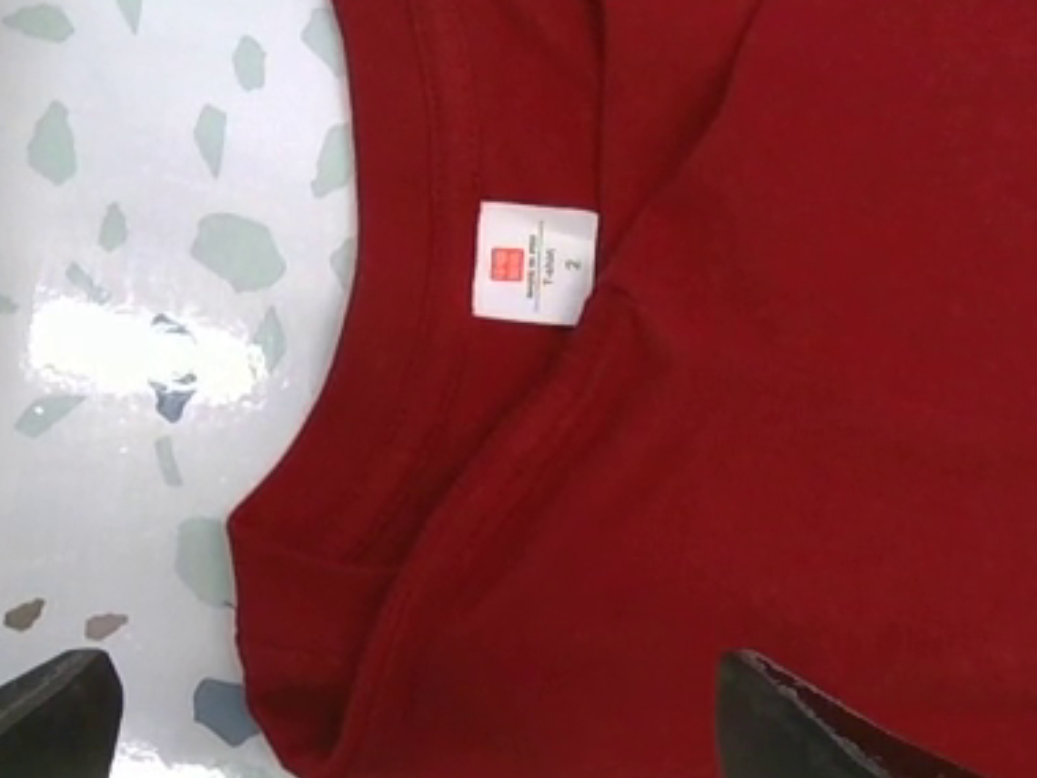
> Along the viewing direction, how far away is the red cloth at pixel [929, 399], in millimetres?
234 millimetres
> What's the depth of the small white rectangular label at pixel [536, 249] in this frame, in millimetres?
230 millimetres
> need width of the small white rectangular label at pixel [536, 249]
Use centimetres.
2.5 centimetres
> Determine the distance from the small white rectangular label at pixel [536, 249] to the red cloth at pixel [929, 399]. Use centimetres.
9.3 centimetres
